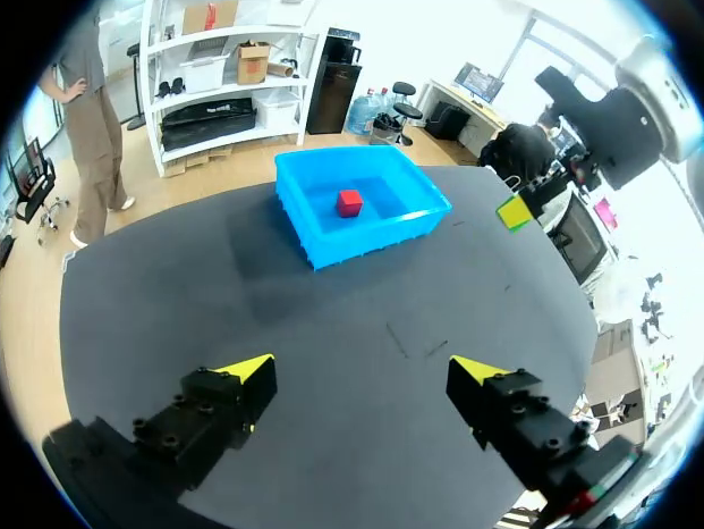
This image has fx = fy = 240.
farther of pixel (514, 276) and pixel (239, 411): pixel (514, 276)
pixel (158, 313) depth value: 21.4cm
closest to lens, pixel (515, 254) or pixel (444, 326): pixel (444, 326)
direct distance pixel (537, 253)–pixel (515, 254): 13.3cm
pixel (297, 300) distance from pixel (239, 411): 21.2cm
